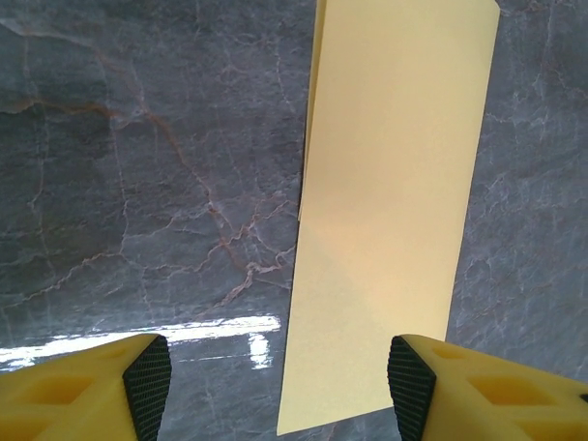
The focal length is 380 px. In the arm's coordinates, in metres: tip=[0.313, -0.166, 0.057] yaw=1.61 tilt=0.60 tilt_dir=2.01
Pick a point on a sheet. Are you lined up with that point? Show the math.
Sheet: at (385, 199)
Going straight down, the gripper lands at: (208, 285)
Offset right in the picture ≈ 0.082 m
Offset up in the picture ≈ 0.021 m
Picture right, in the arm's axes = (cos(yaw), sin(yaw)) = (cos(1.61), sin(1.61)) = (-0.039, 0.999)
Picture up, in the arm's axes = (-sin(yaw), cos(yaw)) = (-0.999, -0.039)
Move = offset right × picture right + offset up × picture up = 0.082 × (-0.039, 0.999) + 0.021 × (-0.999, -0.039) = (-0.024, 0.081) m
Goal = tip + move = (0.313, -0.166) + (-0.024, 0.081) = (0.289, -0.085) m
Distance to move = √((-0.024)² + 0.081²) = 0.084 m
Lined up (within 0.02 m)? 0.084 ≥ 0.02, so no
